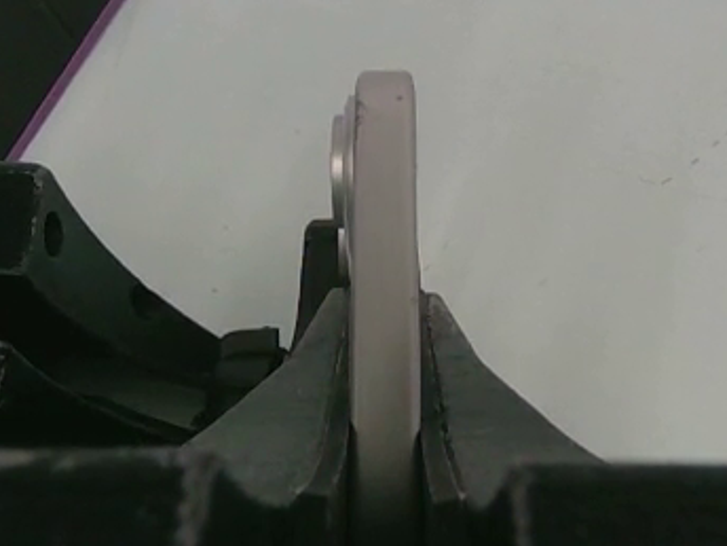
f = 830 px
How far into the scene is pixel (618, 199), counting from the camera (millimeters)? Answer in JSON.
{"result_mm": 397}
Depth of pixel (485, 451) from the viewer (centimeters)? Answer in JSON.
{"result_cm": 8.0}
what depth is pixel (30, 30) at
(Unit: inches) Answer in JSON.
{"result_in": 17.2}
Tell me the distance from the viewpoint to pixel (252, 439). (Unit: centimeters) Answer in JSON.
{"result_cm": 8.5}
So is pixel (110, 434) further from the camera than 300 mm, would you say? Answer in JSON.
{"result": false}
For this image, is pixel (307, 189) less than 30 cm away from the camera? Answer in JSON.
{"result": false}
